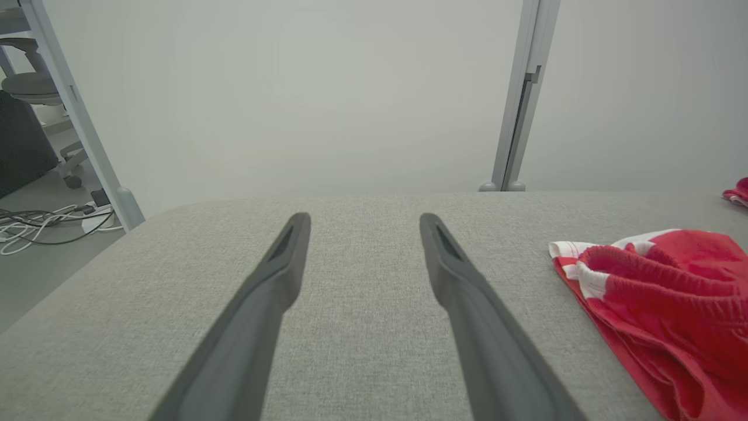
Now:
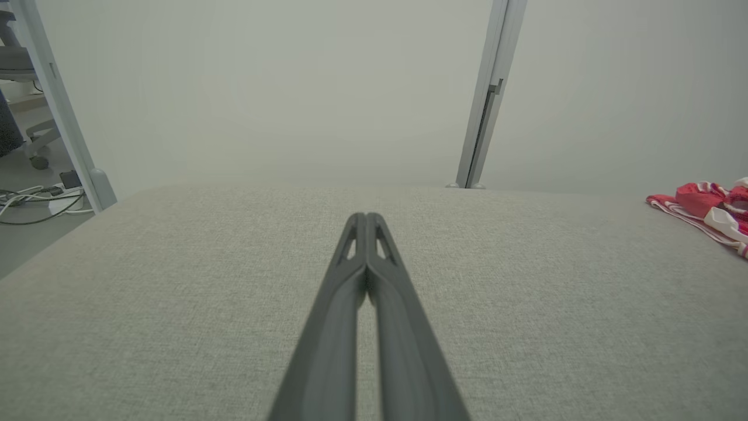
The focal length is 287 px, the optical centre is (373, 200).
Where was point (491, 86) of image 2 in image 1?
[527, 75]
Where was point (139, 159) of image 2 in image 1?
[163, 176]
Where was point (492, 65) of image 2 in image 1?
[528, 52]
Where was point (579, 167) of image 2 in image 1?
[630, 158]
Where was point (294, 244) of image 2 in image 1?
[324, 273]
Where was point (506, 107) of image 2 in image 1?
[545, 96]
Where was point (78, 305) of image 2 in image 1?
[89, 358]
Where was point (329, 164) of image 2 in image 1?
[353, 170]
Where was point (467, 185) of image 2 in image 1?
[504, 184]
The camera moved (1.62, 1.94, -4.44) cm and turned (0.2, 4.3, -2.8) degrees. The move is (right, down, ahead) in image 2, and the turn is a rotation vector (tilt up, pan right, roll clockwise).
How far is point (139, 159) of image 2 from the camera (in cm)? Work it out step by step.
Match in image 1: (163, 176)
Lens distortion: small
With the camera's turn undone = (163, 176) rotated by (-0.2, -4.3, 2.8) degrees = (130, 164)
Parallax in x = 130 - 139 = -9 px, too small to triangulate
Depth ~ 77.4 cm
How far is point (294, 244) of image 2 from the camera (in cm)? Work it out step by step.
Match in image 1: (324, 273)
Lens distortion: small
With the camera's turn undone = (324, 273) rotated by (-0.2, -4.3, 2.8) degrees = (298, 272)
Parallax in y = 272 - 244 = 28 px
Pixels from centre = 272 - 200 = 72 px
Depth = (focal length * move down - pixels from centre * move ahead) / parallax = (287 * 1.94 - 72 * (-4.44)) / 28 = (556.78 - (-319.68)) / 28 = 876.46 / 28 = 31.3 cm
